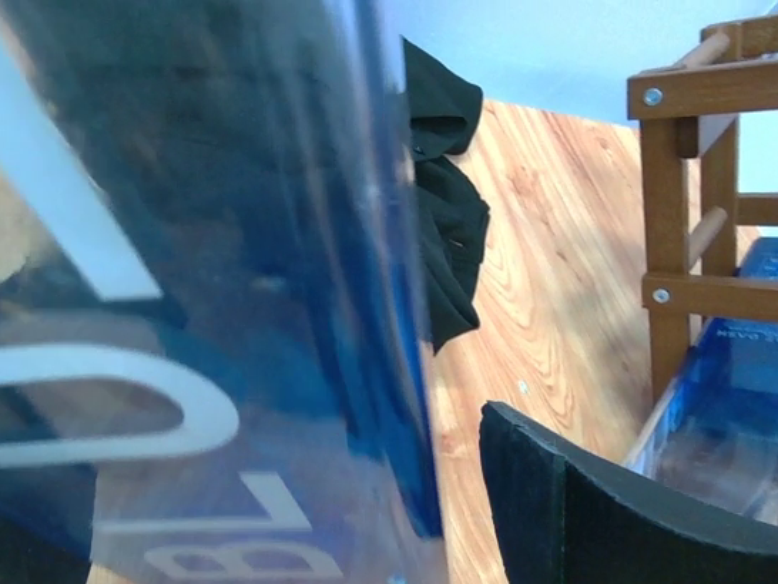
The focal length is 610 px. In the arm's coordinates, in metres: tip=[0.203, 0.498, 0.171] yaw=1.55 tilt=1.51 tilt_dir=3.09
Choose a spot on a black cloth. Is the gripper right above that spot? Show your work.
Black cloth: at (442, 98)
Going straight down, the gripper lands at: (187, 575)
Error right in the picture ≈ 0.130 m
Error up in the picture ≈ 0.328 m
Picture right, in the arm's axes = (cos(yaw), sin(yaw)) = (cos(1.55), sin(1.55)) = (0.021, 1.000)
Picture up, in the arm's axes = (-sin(yaw), cos(yaw)) = (-1.000, 0.021)
Move = error right × picture right + error up × picture up = 0.130 × (0.021, 1.000) + 0.328 × (-1.000, 0.021) = (-0.325, 0.137) m
Target = tip + move = (0.203, 0.498) + (-0.325, 0.137) = (-0.122, 0.635) m
Length of the move = √((-0.325)² + 0.137²) = 0.353 m
Lined up (within 0.02 m)? 0.353 ≥ 0.02, so no
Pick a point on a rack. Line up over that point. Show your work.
Rack: at (737, 77)
Going straight down, the gripper lands at: (187, 575)
Error right in the picture ≈ 0.177 m
Error up in the picture ≈ 0.172 m
Picture right, in the arm's axes = (cos(yaw), sin(yaw)) = (cos(1.55), sin(1.55)) = (0.021, 1.000)
Picture up, in the arm's axes = (-sin(yaw), cos(yaw)) = (-1.000, 0.021)
Move = error right × picture right + error up × picture up = 0.177 × (0.021, 1.000) + 0.172 × (-1.000, 0.021) = (-0.168, 0.181) m
Target = tip + move = (0.203, 0.498) + (-0.168, 0.181) = (0.035, 0.679) m
Length of the move = √((-0.168)² + 0.181²) = 0.247 m
Already lined up (within 0.02 m)? 0.247 ≥ 0.02, so no
